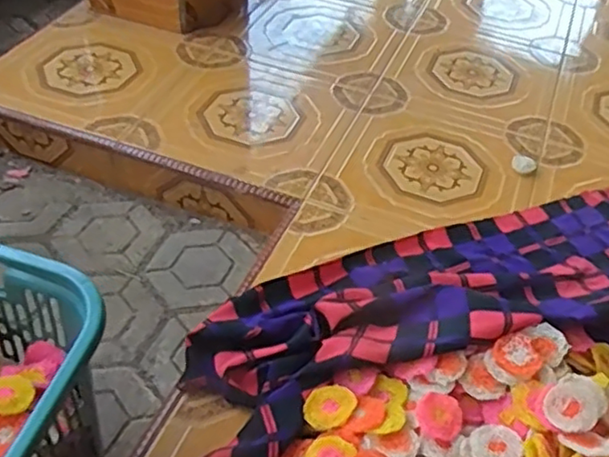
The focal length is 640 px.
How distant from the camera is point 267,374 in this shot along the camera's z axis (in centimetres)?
83.4

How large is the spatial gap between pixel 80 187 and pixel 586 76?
1.14m

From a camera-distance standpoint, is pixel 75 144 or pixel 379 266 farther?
pixel 75 144

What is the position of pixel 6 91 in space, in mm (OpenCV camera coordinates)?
(-582, -267, 1284)

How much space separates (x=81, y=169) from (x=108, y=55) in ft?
0.90

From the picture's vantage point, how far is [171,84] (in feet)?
4.46

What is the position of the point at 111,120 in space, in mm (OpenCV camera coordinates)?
(-366, -203, 1237)

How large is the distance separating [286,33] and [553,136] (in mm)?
649

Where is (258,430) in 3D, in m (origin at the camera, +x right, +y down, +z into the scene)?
(-0.057, 0.252, 0.785)

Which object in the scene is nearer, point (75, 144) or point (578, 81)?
point (75, 144)

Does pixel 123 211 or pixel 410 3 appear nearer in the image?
pixel 123 211

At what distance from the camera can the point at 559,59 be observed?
1513 millimetres

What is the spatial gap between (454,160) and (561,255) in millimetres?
287

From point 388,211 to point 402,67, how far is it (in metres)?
0.47

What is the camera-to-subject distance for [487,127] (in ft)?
4.31

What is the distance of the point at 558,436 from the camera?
74.5 cm

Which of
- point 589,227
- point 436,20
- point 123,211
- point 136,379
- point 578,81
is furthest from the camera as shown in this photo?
point 436,20

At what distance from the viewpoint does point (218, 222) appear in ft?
3.97

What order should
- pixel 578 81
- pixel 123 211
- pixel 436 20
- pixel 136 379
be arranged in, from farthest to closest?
1. pixel 436 20
2. pixel 578 81
3. pixel 123 211
4. pixel 136 379

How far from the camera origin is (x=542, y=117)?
1.33 m

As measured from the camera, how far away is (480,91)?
139.5 centimetres

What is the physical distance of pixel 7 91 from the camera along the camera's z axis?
1.29 metres

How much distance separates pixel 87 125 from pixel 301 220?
46.6 centimetres
